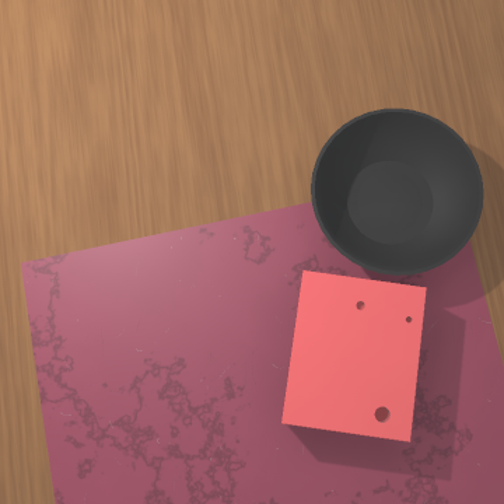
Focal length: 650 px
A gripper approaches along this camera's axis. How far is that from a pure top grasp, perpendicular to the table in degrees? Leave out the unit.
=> 11
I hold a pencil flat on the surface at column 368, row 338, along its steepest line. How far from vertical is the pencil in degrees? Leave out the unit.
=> 90
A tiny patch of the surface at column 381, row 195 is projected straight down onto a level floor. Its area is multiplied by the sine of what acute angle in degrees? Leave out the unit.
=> 90
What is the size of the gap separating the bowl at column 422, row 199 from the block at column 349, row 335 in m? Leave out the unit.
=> 0.006
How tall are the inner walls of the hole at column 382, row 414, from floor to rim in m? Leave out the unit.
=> 0.013
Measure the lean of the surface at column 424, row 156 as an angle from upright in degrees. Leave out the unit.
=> 46
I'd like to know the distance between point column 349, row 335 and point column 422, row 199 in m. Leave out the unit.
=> 0.136
